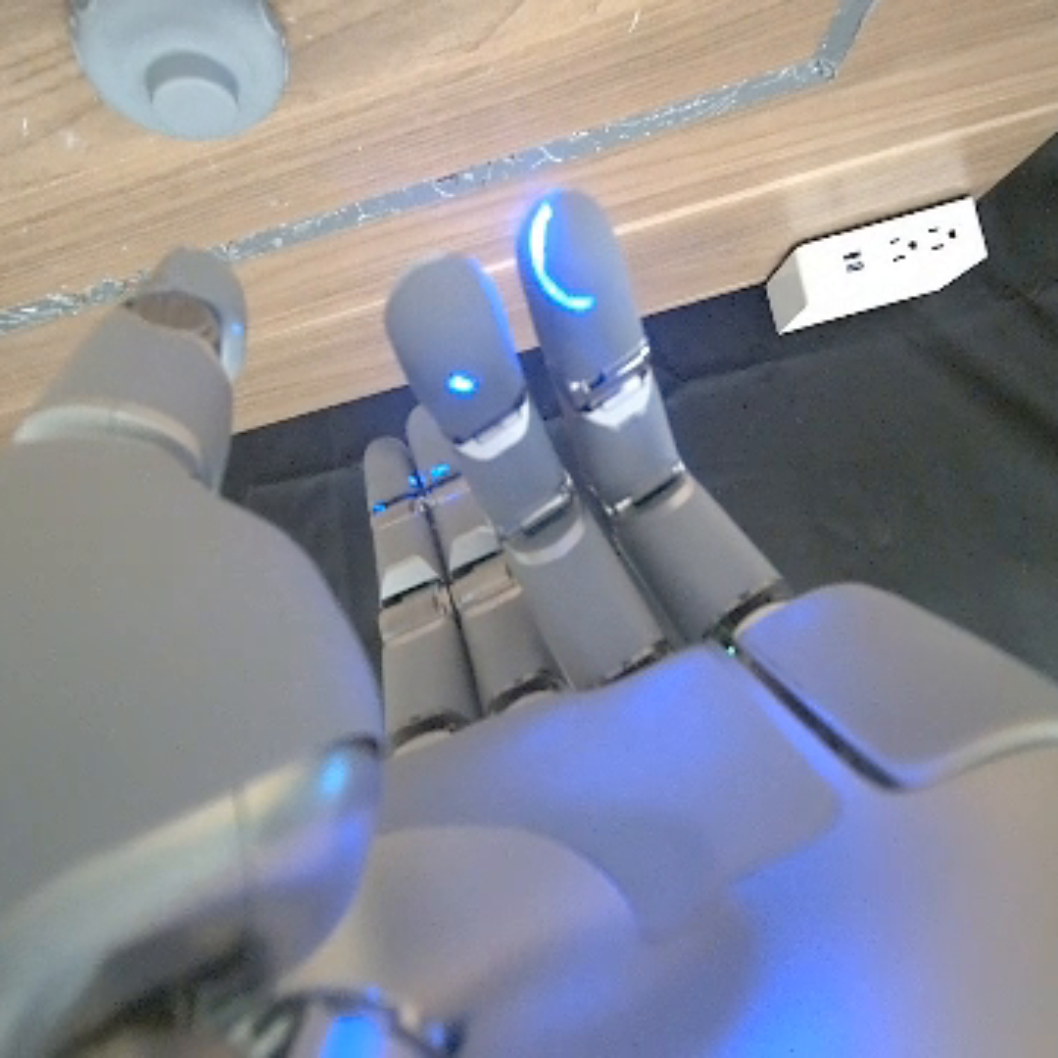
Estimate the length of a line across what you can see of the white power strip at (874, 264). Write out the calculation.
Real size ≈ 6.5 cm
Endpoints: (864, 226), (886, 305)
Apparent size = √((886 − 864)² + (305 − 226)²) = 82 px
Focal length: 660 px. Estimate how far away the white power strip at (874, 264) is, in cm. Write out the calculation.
Distance from the camera = focal length × real size / apparent size = 660 × 6.5 / 82 = 52.3 cm
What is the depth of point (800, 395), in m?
0.568
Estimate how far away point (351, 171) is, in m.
0.292
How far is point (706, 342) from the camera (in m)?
0.577
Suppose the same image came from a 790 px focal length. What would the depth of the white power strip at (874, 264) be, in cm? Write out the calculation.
Distance from the camera = focal length × real size / apparent size = 790 × 6.5 / 82 = 62.6 cm
